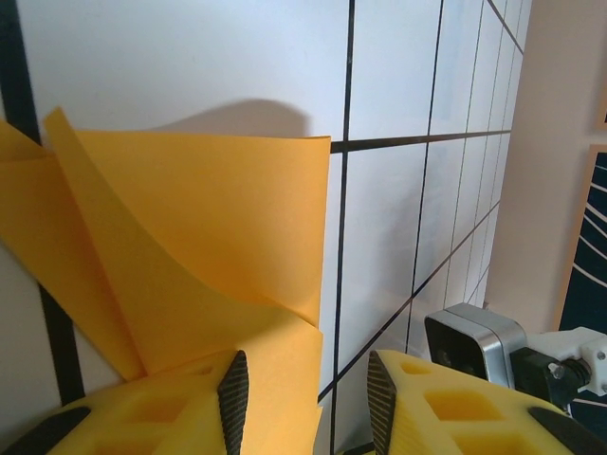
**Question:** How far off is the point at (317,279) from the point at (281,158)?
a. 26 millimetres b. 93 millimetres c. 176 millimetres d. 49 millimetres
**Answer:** d

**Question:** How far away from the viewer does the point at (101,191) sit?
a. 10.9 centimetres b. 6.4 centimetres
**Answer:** b

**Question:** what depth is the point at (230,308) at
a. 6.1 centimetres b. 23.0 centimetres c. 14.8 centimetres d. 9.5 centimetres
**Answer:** d

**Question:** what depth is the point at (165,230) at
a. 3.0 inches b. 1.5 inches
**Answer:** a

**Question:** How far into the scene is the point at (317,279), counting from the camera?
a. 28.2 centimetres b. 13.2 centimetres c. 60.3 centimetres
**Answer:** b

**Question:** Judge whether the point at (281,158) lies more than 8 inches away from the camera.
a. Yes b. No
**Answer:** b

